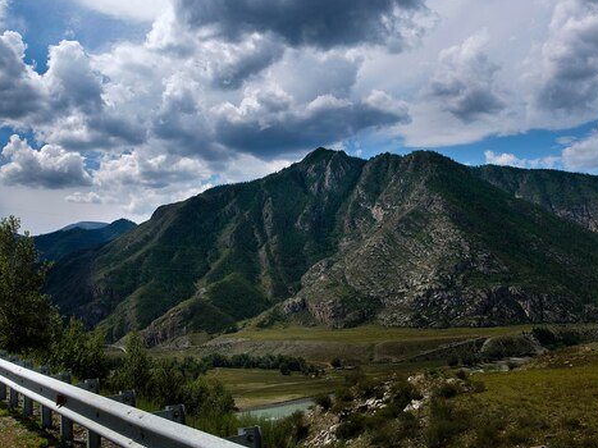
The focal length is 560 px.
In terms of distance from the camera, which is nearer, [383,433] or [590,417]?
[590,417]

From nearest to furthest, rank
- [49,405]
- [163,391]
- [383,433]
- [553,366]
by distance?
[49,405], [383,433], [163,391], [553,366]

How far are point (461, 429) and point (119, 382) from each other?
16963 mm

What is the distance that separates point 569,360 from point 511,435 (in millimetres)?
33347

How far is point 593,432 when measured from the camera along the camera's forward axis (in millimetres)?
21729

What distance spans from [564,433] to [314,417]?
812 inches

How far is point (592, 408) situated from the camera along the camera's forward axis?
83.5ft

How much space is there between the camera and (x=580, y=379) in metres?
35.1

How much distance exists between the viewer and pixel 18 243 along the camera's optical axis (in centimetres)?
3356

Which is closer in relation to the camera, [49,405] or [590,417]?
[49,405]

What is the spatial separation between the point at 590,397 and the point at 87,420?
27.6 metres

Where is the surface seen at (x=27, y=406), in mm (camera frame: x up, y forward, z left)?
(-3653, 11293, 5445)

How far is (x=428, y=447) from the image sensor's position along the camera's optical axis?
2543 cm

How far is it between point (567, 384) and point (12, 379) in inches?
1230

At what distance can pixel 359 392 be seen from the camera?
4068cm

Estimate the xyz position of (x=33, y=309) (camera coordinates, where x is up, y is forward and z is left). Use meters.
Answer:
(-4.68, 30.92, 14.61)

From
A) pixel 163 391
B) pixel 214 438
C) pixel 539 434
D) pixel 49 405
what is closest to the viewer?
pixel 214 438

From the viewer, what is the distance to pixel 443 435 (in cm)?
2551

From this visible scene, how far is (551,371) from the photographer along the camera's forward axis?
43.4 metres

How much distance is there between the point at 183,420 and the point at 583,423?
21.7m

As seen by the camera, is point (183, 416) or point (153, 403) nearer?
point (183, 416)

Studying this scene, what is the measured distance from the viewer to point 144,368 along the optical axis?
130 feet

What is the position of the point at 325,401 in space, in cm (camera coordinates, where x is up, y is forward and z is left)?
(-1265, 4037, -191)
